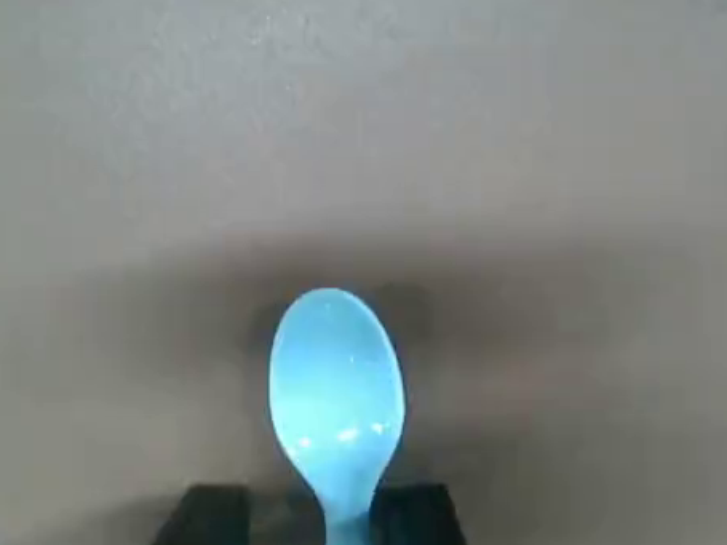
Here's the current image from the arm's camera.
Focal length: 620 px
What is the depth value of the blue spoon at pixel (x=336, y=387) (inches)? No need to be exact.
I'd estimate 6 in.

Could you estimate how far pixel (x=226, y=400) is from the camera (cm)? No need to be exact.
Close to 15 cm.

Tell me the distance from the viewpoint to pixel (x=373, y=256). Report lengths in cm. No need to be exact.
That's 15 cm.

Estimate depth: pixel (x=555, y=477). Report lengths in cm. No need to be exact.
16 cm, roughly.

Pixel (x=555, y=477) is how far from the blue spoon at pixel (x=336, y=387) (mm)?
Roughly 64 mm.

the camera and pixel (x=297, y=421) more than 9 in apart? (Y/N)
N.

